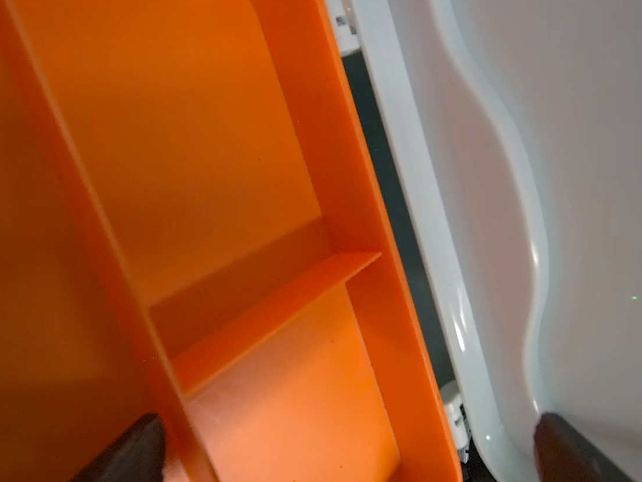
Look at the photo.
Question: what is distance of pixel x=548, y=211 to the camera
Answer: 0.129 m.

Question: Which is nearest the camera out of pixel x=197, y=226 and pixel x=492, y=330?
Answer: Pixel x=197, y=226.

Question: Relative to the camera, is pixel x=535, y=389 farther off than pixel x=485, y=57? Reply YES or NO.
Answer: YES.

Question: From the camera's point of view, which is nearer: pixel x=102, y=371 or pixel x=295, y=134?
Answer: Pixel x=102, y=371.

